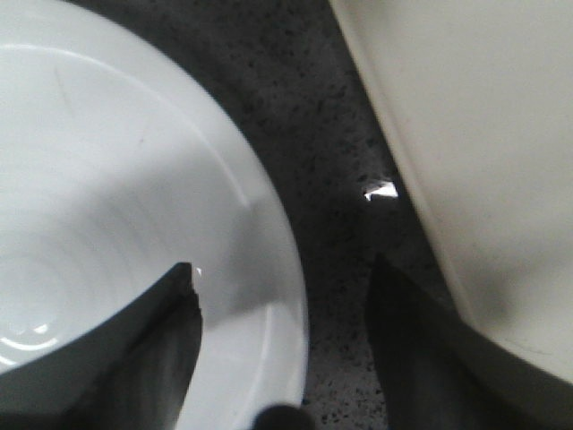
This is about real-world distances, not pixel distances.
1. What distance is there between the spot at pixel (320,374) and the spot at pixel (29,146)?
Approx. 112 millimeters.
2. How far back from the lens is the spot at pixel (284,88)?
Approx. 126 millimeters.
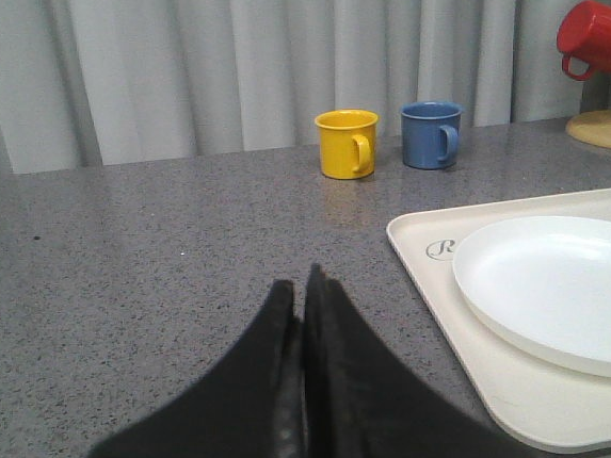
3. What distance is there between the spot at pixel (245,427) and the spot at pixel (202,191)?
Approx. 580 millimeters.
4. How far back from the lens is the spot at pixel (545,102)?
Approx. 783 millimeters.
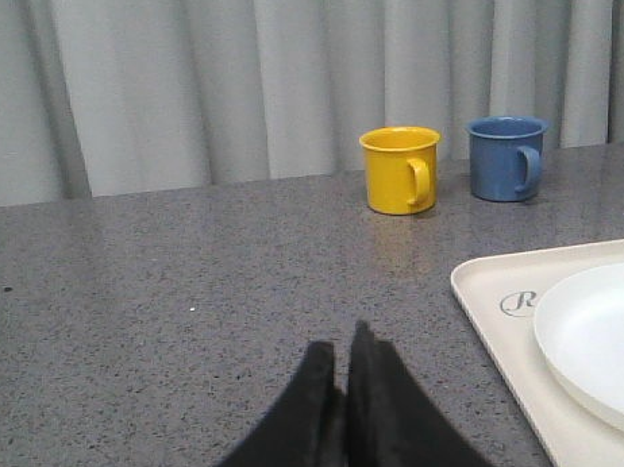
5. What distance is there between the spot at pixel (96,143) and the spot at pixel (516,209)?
Approx. 442 millimeters.
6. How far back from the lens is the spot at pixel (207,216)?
Approx. 670 millimeters.
